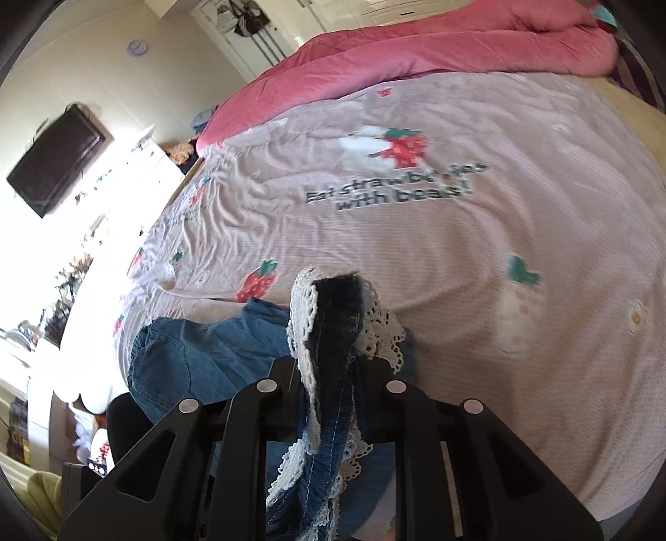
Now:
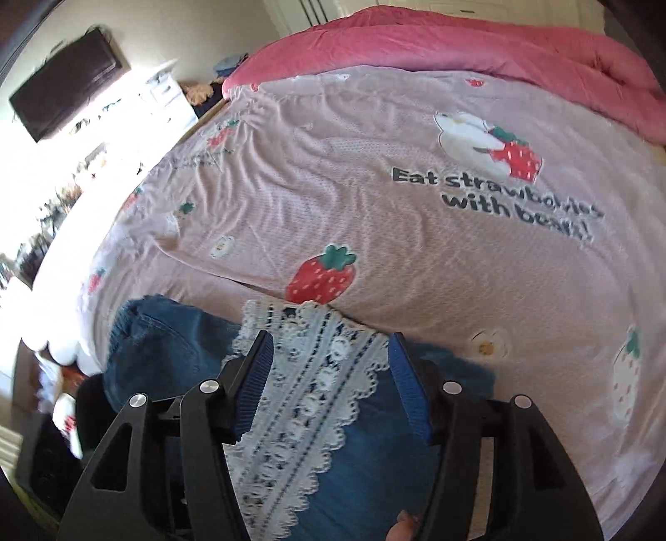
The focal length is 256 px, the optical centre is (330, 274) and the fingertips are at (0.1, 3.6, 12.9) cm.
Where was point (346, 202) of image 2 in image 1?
[273, 228]
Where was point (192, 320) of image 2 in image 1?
[181, 326]
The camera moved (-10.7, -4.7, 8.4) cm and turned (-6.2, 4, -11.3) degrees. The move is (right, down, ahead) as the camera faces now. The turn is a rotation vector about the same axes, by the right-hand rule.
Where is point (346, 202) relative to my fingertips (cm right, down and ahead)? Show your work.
Same point in image 1: (273, 228)
Lens distortion: small
Corrected for the turn = (273, 228) rotated by (6.2, -4, 11.3) degrees = (266, 185)
Disparity in x = 266 − 346 = -80 px
Pixels from centre = 266 − 330 = -64 px
Depth = (focal length × move right − pixels from centre × move ahead) / disparity = (256 × (-10.7) − (-64) × 8.4) / (-80) = (-2739.2 − (-537.6)) / (-80) = -2201.6 / (-80) = 27.5 cm
Right of the camera ≈ 1.8 cm
Down from the camera ≈ -7.9 cm
From the fingertips = (right, down, depth) − fingertips = (1.8, -7.9, 27.5) − (0.1, 3.6, 12.9) = (1.7, -11.5, 14.6) cm
If I closed now, would that point be between the fingertips? no
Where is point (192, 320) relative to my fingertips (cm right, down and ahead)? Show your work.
Same point in image 1: (181, 326)
Lens distortion: large, but it mostly cancels out here
Corrected for the turn = (181, 326) rotated by (6.2, -4, 11.3) degrees = (153, 267)
Disparity in y = 267 − 320 = -53 px
Pixels from centre = 267 − 274 = -7 px
Depth = (focal length × move down − pixels from centre × move ahead) / disparity = (256 × (-4.7) − (-7) × 8.4) / (-53) = (-1203.2 − (-58.8)) / (-53) = -1144.4 / (-53) = 21.6 cm
Right of the camera ≈ -13.2 cm
Down from the camera ≈ 4.4 cm
From the fingertips = (right, down, depth) − fingertips = (-13.2, 4.4, 21.6) − (0.1, 3.6, 12.9) = (-13.3, 0.8, 8.7) cm
If I closed now, would that point be between the fingertips? no
